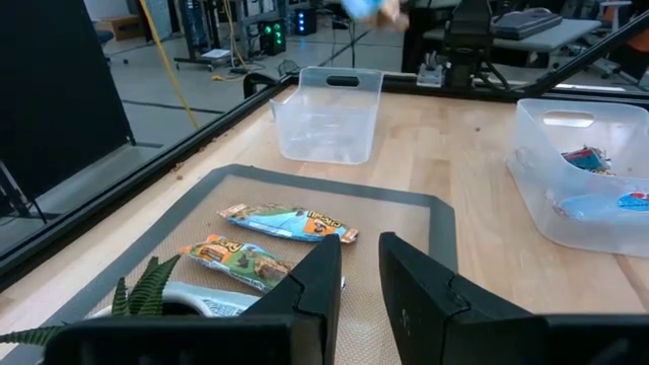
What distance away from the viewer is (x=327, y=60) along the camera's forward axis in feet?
13.761

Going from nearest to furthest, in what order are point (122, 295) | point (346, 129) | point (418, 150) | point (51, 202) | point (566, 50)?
point (122, 295), point (346, 129), point (418, 150), point (566, 50), point (51, 202)

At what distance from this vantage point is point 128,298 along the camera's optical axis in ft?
0.497

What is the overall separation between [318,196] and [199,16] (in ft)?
15.645

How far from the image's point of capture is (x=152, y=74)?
3986mm

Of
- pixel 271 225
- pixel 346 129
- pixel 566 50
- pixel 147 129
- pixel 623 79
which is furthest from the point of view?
pixel 623 79

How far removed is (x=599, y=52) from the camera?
57.7 centimetres

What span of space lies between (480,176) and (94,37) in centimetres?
251.5

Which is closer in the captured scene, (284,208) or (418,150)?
(284,208)

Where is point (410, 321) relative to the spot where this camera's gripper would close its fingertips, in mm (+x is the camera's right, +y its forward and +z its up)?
(10, -31, -13)

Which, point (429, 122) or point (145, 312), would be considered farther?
point (429, 122)

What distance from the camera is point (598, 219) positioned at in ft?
0.933

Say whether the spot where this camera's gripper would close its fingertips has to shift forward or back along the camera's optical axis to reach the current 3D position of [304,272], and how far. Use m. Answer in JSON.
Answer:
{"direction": "back", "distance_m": 0.033}

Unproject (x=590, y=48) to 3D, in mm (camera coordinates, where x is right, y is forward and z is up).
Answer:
(473, 583, 247)

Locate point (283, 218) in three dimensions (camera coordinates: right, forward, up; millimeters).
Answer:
(-43, 319, -32)

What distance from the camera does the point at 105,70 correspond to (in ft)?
7.038

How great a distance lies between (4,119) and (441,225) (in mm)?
2140

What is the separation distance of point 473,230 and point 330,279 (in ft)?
0.962

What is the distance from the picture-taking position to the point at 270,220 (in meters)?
0.319

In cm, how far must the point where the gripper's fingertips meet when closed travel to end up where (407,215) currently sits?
24.9

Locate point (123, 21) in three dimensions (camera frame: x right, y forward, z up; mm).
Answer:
(-3164, 5030, 2543)

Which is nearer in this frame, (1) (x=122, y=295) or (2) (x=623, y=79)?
(1) (x=122, y=295)

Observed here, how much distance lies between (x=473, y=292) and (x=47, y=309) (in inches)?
12.38

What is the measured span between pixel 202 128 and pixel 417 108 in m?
0.382

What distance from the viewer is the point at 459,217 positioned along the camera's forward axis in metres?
0.344

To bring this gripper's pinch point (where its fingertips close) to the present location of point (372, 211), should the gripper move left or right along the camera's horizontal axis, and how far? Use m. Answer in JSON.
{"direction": "right", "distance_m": 0.039}

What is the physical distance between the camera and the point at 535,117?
0.417 metres
